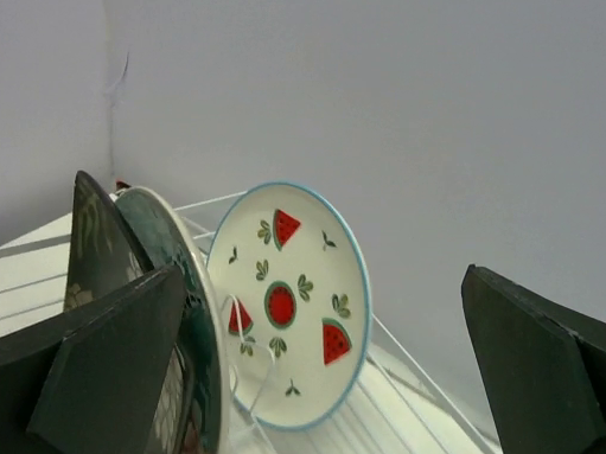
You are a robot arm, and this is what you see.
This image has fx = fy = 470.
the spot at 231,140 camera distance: 511 mm
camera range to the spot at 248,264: 440 mm
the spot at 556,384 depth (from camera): 88 mm
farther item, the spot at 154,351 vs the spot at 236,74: the spot at 236,74
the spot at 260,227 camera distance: 430 mm
